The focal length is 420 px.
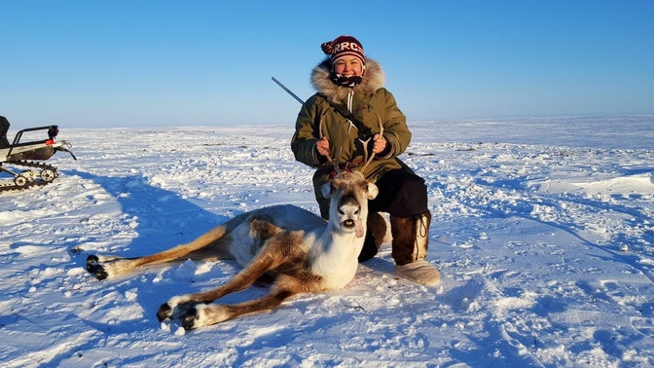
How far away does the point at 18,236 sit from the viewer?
5040 millimetres

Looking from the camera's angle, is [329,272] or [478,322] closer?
[478,322]

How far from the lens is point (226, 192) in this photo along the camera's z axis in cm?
812

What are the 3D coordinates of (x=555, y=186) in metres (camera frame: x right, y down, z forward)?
(4.54, 0.05, 8.34)

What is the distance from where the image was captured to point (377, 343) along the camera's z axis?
104 inches

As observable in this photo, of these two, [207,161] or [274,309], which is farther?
[207,161]

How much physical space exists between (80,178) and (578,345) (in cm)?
988

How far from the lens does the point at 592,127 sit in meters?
38.4

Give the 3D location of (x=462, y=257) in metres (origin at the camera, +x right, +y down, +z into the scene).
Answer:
(1.42, 0.77, 4.40)

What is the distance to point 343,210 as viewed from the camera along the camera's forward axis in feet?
10.8

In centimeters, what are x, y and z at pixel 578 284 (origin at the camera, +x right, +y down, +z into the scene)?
(216, 86, 360)

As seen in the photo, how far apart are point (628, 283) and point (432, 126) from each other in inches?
2015

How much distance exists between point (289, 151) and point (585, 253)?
14.2 metres

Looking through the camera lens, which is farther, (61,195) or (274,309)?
(61,195)

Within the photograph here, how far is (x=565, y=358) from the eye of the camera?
250 cm

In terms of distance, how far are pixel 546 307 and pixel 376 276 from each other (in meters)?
1.43

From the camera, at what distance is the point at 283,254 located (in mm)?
3755

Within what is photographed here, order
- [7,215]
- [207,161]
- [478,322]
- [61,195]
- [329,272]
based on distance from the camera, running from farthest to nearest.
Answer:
1. [207,161]
2. [61,195]
3. [7,215]
4. [329,272]
5. [478,322]

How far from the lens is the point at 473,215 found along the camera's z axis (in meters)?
6.26

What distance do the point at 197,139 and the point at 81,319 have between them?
2543 centimetres

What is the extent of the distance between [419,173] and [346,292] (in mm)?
7411

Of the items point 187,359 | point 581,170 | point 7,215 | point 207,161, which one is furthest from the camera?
point 207,161

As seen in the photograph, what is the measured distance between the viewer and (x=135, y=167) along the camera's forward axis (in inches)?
456
